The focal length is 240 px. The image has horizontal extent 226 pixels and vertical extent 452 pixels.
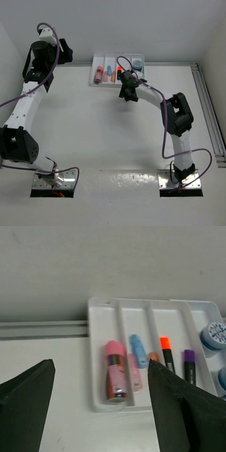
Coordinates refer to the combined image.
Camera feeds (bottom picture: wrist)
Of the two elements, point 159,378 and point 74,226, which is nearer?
point 159,378

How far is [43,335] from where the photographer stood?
0.545 meters

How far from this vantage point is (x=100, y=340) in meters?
0.558

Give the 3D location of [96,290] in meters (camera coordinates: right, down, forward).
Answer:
(-0.038, -0.109, 0.530)

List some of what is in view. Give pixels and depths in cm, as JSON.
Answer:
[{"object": "pink tube", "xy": [116, 372], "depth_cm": 48.1}, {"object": "pink stick", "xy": [134, 379], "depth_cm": 51.1}, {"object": "tray", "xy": [104, 320], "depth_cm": 58.7}, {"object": "blue stick", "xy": [136, 350], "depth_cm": 55.0}, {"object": "purple-ended highlighter", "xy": [189, 365], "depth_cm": 55.3}, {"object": "orange-ended highlighter", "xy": [166, 353], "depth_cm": 55.5}]

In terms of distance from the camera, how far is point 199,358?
1.871ft

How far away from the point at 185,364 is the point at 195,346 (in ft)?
0.202

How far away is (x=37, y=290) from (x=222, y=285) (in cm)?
43.9

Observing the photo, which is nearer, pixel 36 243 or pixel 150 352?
pixel 36 243

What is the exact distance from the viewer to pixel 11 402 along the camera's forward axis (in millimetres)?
88

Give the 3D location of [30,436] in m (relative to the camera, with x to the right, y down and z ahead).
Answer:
(-0.038, 0.044, 0.107)

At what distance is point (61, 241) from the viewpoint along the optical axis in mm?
404

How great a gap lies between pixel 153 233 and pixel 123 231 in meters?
0.058

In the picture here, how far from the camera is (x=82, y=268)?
0.466 meters

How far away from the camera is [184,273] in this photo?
52.8 cm

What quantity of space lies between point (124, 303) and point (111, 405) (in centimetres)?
25.1

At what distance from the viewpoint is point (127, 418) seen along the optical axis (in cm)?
48.4

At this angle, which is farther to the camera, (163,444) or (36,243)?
(36,243)
